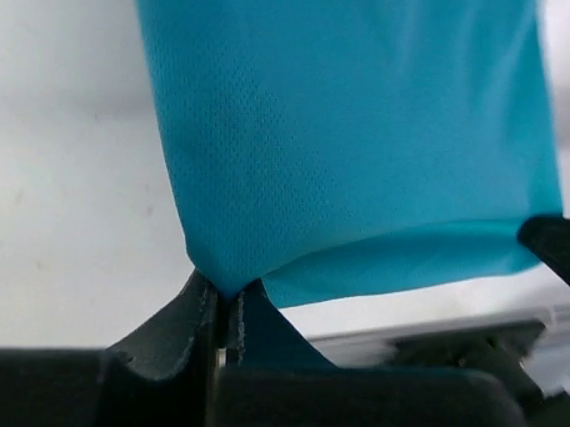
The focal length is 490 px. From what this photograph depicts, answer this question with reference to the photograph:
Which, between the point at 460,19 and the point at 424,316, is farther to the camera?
the point at 424,316

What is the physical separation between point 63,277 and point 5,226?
4.2 cm

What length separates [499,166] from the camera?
24.9cm

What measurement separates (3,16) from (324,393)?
0.187m

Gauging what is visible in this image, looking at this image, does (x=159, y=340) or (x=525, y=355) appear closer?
(x=159, y=340)

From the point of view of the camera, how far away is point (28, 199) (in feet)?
0.683

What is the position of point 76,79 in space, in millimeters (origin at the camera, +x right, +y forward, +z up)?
(-83, 189, 54)

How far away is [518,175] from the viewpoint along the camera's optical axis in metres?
0.255

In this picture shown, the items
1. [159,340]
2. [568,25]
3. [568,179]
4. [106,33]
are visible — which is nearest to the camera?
[159,340]

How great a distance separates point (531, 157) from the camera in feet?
0.852

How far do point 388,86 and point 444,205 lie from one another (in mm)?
61

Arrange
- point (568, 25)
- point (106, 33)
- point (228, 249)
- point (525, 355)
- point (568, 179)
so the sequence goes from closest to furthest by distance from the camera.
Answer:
point (228, 249), point (106, 33), point (568, 25), point (568, 179), point (525, 355)

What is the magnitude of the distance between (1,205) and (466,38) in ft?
0.743

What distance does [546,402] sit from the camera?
418 mm

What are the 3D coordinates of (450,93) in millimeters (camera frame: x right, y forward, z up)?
(77, 232, 56)

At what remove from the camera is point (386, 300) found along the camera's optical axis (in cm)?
38.4

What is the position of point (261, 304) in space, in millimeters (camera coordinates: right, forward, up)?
(-5, 104, -19)

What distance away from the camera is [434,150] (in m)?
0.226

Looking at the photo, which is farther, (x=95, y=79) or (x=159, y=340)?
(x=95, y=79)

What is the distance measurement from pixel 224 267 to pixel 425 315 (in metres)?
0.327

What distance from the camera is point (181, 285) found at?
279 millimetres

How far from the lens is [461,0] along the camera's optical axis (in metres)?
0.232

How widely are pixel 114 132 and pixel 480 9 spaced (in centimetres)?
18.3
